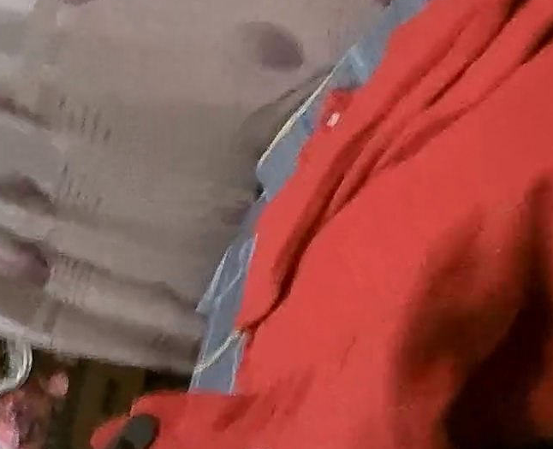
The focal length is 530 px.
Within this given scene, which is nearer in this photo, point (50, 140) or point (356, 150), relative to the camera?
point (356, 150)

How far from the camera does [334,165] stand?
0.331 meters

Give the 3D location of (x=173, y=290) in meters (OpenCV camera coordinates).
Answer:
(-0.188, 0.112, 0.938)

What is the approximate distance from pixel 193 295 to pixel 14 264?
0.372 m

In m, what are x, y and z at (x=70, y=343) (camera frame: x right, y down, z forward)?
(-0.497, 0.254, 1.164)

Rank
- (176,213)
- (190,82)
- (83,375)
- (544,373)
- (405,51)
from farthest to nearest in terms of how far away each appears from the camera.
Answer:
(83,375), (176,213), (190,82), (405,51), (544,373)

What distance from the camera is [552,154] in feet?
0.503

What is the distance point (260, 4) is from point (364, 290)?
0.355m

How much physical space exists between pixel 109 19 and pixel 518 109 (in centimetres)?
47.5

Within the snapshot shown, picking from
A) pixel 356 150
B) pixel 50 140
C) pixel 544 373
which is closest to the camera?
pixel 544 373

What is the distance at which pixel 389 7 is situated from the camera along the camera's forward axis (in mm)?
437

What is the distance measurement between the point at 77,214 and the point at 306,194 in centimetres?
55.4

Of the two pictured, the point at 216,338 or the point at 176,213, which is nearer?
the point at 216,338

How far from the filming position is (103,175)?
725mm

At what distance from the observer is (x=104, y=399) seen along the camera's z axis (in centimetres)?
117.8

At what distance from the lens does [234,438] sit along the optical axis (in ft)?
0.877

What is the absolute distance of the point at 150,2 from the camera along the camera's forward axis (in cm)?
50.6

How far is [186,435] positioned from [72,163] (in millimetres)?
525

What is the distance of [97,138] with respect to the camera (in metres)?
0.662

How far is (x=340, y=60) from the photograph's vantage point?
53.5cm

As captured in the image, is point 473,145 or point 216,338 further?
point 216,338

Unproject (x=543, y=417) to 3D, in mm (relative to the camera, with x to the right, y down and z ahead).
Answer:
(65, 47, 112)

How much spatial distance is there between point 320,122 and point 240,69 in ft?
0.476
